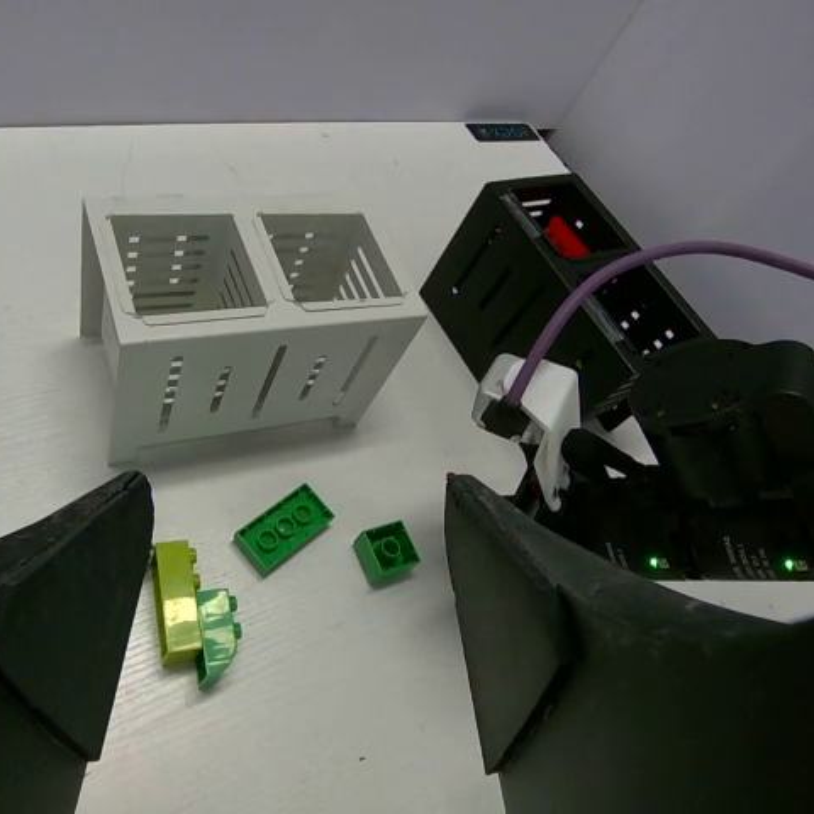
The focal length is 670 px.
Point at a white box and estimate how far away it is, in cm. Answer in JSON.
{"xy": [255, 312], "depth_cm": 37.0}
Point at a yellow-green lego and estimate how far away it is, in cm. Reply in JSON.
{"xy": [175, 584], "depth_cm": 37.7}
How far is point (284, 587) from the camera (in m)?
0.429
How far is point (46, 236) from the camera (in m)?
0.520
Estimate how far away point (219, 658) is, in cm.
36.5
